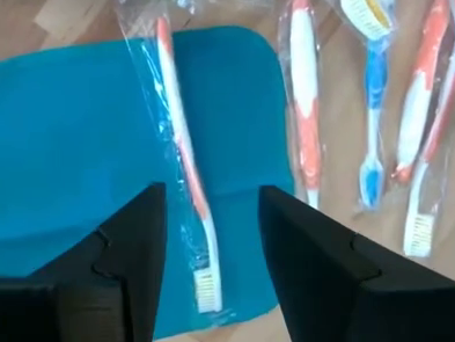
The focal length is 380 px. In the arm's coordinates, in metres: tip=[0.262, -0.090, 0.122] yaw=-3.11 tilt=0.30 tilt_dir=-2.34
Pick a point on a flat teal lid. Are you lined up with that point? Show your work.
Flat teal lid: pixel (53, 146)
Going straight down, the gripper lands at: (151, 143)
Gap right in the picture ≈ -0.055 m
Gap up in the picture ≈ -0.001 m
Picture right, in the arm's axes = (cos(yaw), sin(yaw)) = (cos(-3.11), sin(-3.11)) = (-1.000, -0.032)
Picture up, in the arm's axes = (-sin(yaw), cos(yaw)) = (0.032, -1.000)
Move = gap right × picture right + gap up × picture up = -0.055 × (-1.000, -0.032) + (-0.001) × (0.032, -1.000) = (0.055, 0.003) m
Goal = tip + move = (0.262, -0.090) + (0.055, 0.003) = (0.317, -0.087) m
Distance to move = √(0.055² + 0.003²) = 0.055 m
Lined up (within 0.02 m)? 0.055 ≥ 0.02, so no
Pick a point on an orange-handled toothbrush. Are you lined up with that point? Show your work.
Orange-handled toothbrush: pixel (186, 157)
Going straight down, the gripper lands at: (151, 143)
Gap right in the picture ≈ 0.020 m
Gap up in the picture ≈ -0.008 m
Picture right, in the arm's axes = (cos(yaw), sin(yaw)) = (cos(-3.11), sin(-3.11)) = (-1.000, -0.032)
Picture up, in the arm's axes = (-sin(yaw), cos(yaw)) = (0.032, -1.000)
Move = gap right × picture right + gap up × picture up = 0.020 × (-1.000, -0.032) + (-0.008) × (0.032, -1.000) = (-0.020, 0.007) m
Goal = tip + move = (0.262, -0.090) + (-0.020, 0.007) = (0.242, -0.083) m
Distance to move = √((-0.020)² + 0.007²) = 0.021 m
Lined up (within 0.02 m)? 0.021 ≥ 0.02, so no
